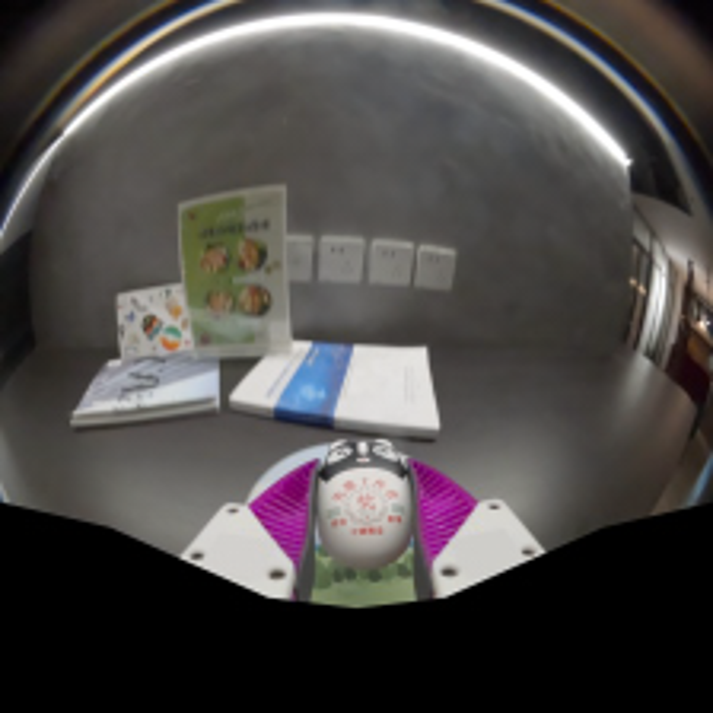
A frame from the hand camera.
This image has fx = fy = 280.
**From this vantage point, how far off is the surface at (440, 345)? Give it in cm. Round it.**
Around 65 centimetres

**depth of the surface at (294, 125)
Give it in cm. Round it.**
Around 41 centimetres

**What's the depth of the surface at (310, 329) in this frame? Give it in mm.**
Around 593 millimetres

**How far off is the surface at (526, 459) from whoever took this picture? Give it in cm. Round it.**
Around 32 centimetres

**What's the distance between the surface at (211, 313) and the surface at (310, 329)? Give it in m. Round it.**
Around 0.21 metres

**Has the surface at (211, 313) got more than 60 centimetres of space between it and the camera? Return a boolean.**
False

